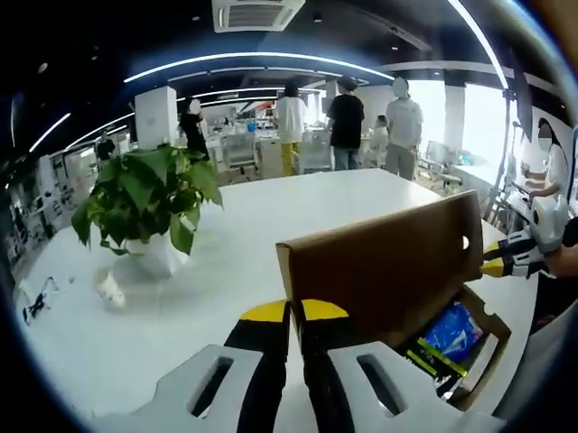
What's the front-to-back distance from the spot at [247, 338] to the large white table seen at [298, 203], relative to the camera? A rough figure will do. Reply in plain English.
Approximately 0.6 m.
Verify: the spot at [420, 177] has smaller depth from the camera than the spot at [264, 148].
No
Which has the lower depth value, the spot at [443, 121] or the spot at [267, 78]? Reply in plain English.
The spot at [443, 121] is closest.
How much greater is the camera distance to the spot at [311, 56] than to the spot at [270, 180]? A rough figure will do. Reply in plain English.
My estimate is 2.2 m.
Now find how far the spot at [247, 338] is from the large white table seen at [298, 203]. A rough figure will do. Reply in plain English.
About 0.6 m apart.
